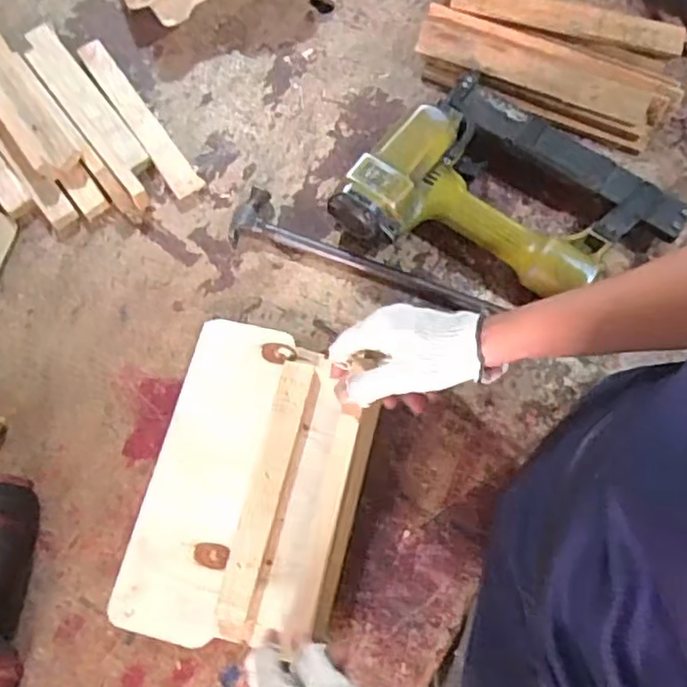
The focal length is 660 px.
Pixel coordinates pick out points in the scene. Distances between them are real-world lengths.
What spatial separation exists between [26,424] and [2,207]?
234 mm

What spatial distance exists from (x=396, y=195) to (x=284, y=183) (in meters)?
0.14

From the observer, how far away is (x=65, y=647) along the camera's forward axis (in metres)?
0.56

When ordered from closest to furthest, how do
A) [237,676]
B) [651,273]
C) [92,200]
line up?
[651,273], [237,676], [92,200]

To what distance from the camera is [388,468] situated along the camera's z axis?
0.61 m

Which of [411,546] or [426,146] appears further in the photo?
[426,146]

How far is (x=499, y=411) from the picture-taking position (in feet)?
2.05

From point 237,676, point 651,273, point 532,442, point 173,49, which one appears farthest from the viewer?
point 173,49

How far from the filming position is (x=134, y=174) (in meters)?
0.69

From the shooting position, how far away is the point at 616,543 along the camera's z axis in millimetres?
331

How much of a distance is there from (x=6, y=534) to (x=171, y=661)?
176mm

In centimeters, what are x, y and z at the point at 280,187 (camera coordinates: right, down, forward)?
(-6.6, -16.4, 69.4)

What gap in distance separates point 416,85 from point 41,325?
471mm

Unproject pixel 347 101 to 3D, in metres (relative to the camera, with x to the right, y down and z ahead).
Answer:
(0.005, -0.268, 0.732)

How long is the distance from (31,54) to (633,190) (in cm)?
65.5

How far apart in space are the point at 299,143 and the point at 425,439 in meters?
0.35

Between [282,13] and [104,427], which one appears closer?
[104,427]

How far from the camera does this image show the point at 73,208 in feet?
2.22

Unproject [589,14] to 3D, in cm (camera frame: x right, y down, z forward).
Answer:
(25.8, -34.5, 70.0)

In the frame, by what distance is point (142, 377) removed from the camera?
0.64 m

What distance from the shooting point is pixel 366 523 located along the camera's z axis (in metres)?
0.59

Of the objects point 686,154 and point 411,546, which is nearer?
point 411,546

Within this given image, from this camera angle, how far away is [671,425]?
0.35m
